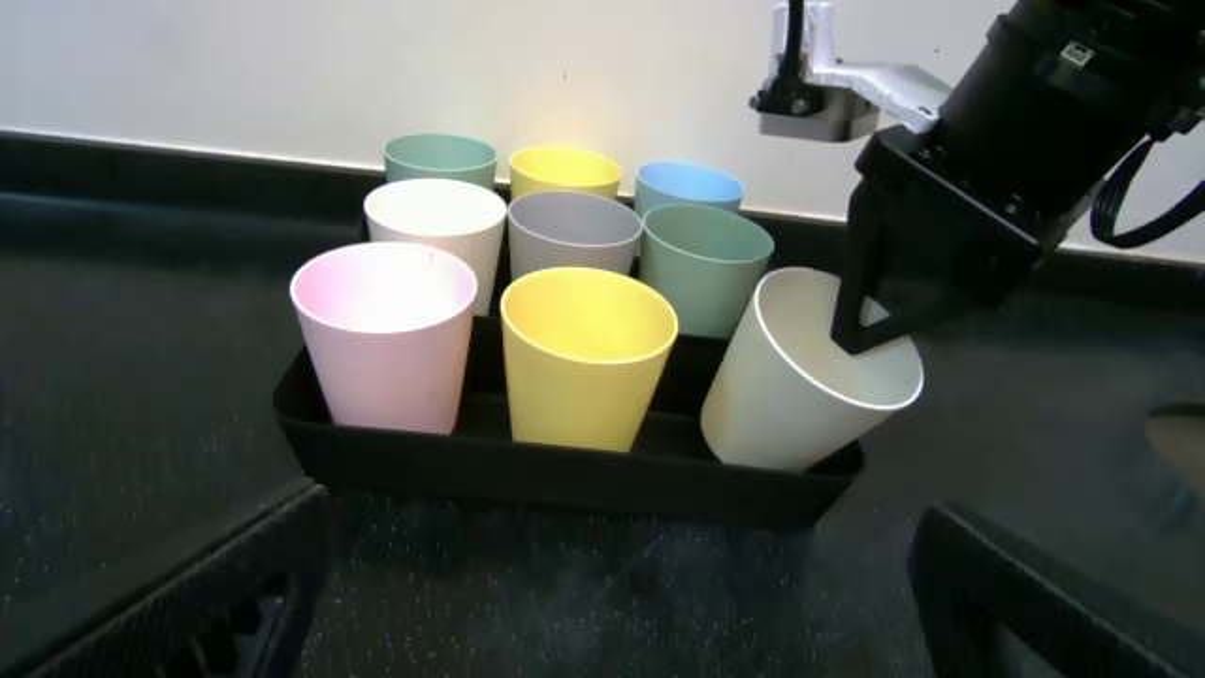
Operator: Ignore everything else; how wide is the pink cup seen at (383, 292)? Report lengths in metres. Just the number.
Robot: 0.066
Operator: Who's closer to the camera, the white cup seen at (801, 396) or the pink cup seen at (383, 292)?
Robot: white cup
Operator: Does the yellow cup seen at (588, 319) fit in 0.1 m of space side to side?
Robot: Yes.
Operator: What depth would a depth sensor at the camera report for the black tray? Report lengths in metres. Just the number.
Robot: 0.274
